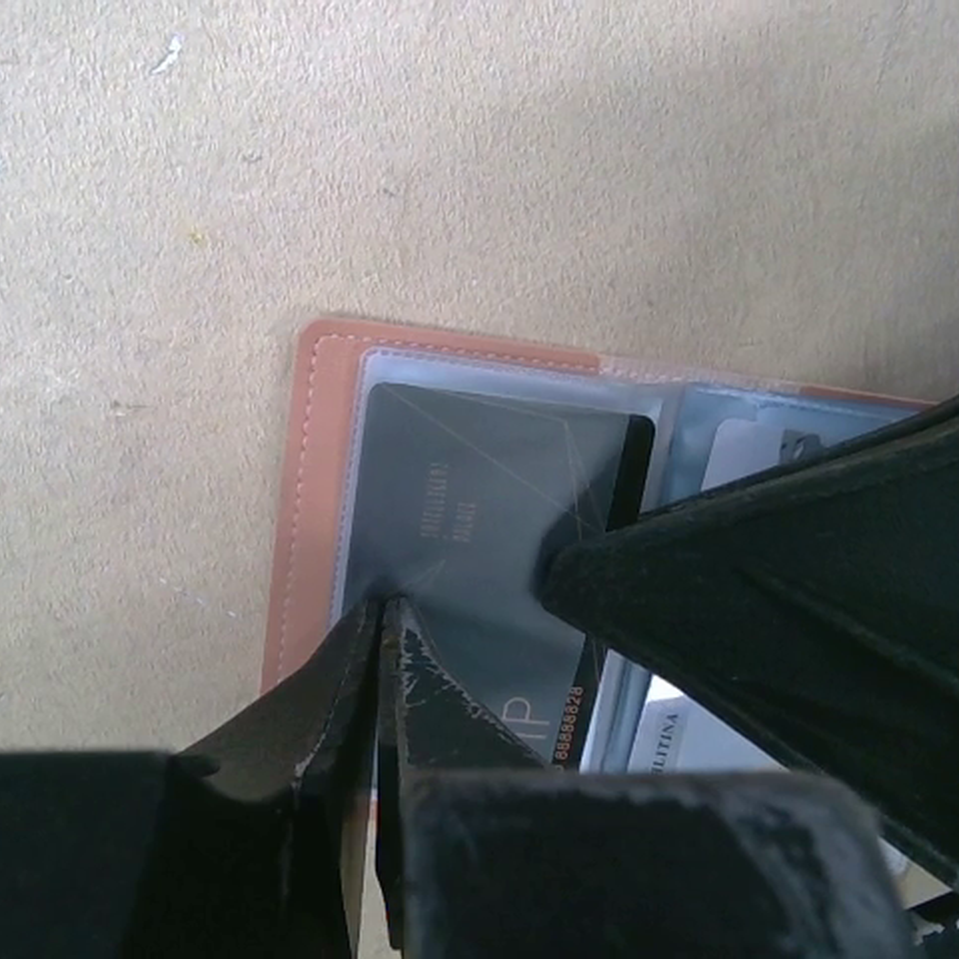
Operator: Please indicate whether the dark grey card @ <474, 520> is to the right or left of the gripper jaws in the image.
Robot: right
Operator: If the robot picked up the dark grey card @ <474, 520>, would it need to carry it left or right to reach the card holder @ <298, 520>?
Robot: left
